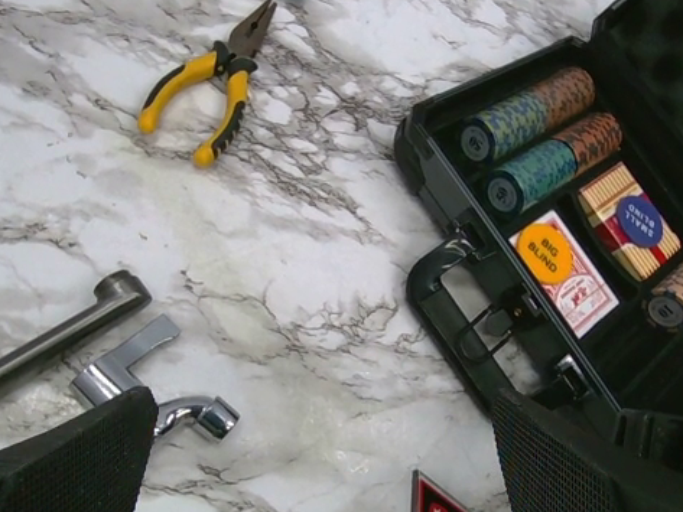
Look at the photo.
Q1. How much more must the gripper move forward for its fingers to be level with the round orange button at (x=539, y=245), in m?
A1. 0.239 metres

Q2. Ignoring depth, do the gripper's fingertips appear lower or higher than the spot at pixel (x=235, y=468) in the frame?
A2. Higher

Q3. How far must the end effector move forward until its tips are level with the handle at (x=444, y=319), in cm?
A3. 17.4 centimetres

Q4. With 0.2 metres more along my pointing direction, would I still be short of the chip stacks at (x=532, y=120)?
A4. Yes

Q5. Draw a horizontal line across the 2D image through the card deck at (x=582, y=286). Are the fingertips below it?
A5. Yes

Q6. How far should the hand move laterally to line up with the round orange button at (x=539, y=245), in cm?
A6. Right: 15.1 centimetres

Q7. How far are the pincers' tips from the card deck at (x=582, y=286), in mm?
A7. 344 millimetres

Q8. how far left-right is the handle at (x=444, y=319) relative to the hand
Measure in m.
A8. Right: 0.073 metres

